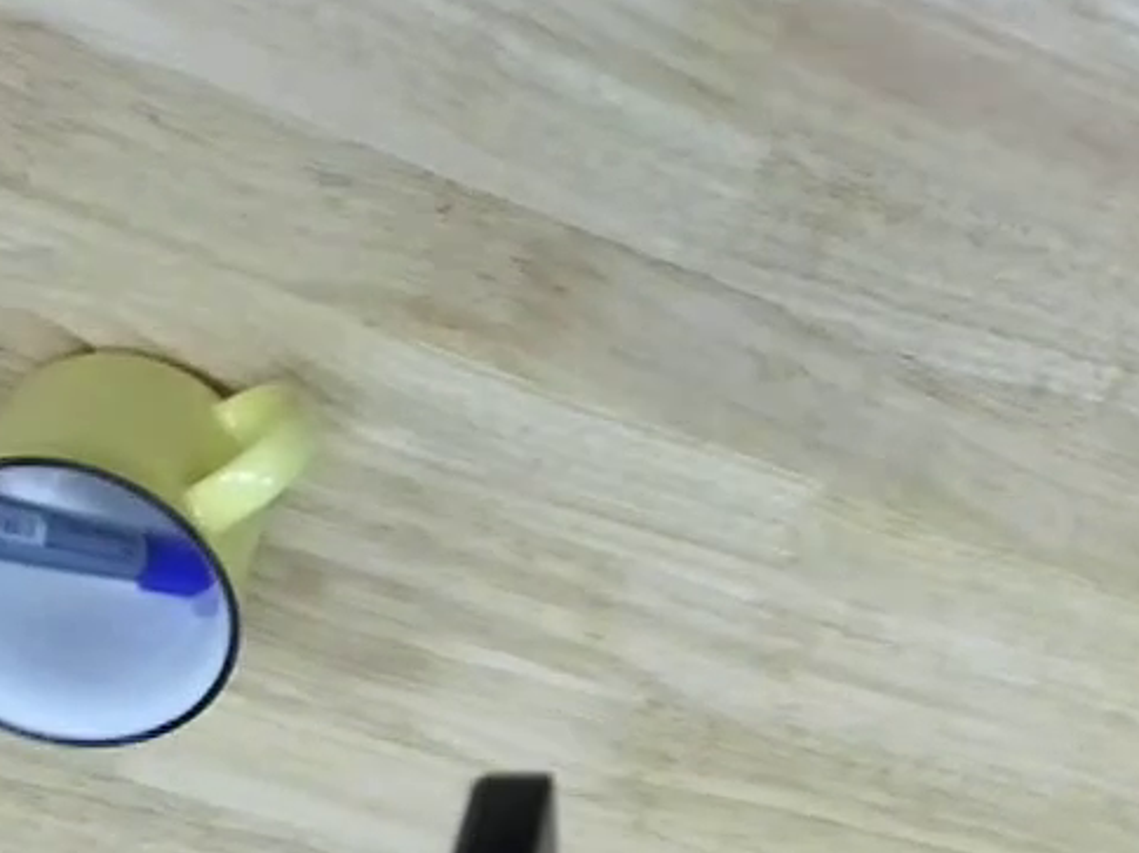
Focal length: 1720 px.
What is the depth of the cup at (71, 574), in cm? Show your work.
Actual size ≈ 11.9 cm
Edge pixels: (14, 732), (152, 355)
Size in pixels = sqrt((152 - 14)^2 + (732 - 355)^2) = 401 px
Depth = focal length * actual size / size in pixels = 1720 * 11.9 / 401 = 51.0 cm
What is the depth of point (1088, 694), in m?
0.618
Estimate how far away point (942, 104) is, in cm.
50.0
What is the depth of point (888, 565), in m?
0.585
